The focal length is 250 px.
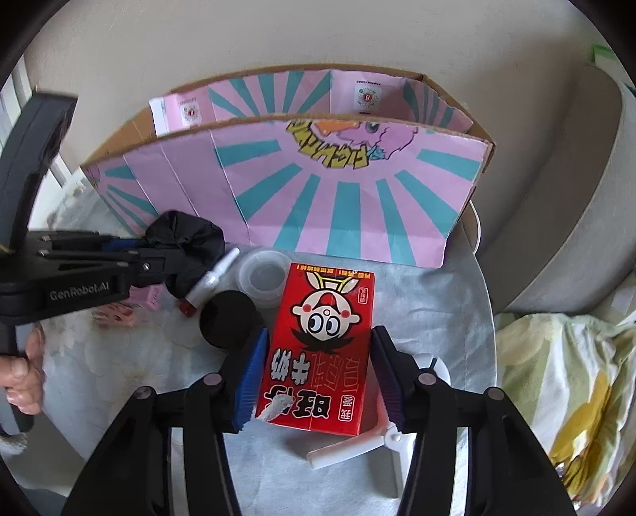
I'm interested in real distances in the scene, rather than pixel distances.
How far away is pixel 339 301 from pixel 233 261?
9.6 cm

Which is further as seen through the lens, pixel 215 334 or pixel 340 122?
pixel 215 334

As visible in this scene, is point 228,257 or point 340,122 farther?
point 228,257

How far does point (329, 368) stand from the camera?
0.357 ft

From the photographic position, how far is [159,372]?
0.440 ft

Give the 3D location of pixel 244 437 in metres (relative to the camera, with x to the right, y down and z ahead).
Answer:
(-0.044, 0.099, 0.114)

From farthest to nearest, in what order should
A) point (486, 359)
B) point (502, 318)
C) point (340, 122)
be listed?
point (502, 318)
point (486, 359)
point (340, 122)

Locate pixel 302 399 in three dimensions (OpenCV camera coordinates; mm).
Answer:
(-8, 61, 102)

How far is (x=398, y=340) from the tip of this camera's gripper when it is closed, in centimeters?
5.2

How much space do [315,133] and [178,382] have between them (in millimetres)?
171

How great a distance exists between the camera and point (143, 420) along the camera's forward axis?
1.99 inches

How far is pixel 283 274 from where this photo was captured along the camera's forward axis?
171mm

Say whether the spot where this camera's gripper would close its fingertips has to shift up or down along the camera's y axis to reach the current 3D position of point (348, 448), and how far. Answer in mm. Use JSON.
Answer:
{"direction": "down", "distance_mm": 57}

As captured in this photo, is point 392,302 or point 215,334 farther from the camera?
point 392,302

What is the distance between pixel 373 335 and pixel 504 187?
34.8 centimetres

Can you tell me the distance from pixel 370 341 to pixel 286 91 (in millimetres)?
258

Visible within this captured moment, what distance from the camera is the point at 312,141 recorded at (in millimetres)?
110

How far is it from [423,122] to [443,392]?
0.760 ft

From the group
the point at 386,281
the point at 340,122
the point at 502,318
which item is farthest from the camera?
the point at 502,318

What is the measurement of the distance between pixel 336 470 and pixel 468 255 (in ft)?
0.54

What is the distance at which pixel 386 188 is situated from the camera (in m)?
0.13

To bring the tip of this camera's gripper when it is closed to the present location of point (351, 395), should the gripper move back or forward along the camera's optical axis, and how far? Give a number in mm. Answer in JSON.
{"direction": "back", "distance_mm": 27}

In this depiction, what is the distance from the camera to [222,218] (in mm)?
168

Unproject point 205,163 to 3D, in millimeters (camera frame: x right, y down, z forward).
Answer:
(-68, -63, 125)

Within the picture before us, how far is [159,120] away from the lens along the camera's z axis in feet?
0.68

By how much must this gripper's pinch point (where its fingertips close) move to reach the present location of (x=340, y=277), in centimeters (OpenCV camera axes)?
(1.0, -3.2, 0.2)

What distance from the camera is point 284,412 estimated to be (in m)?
0.10
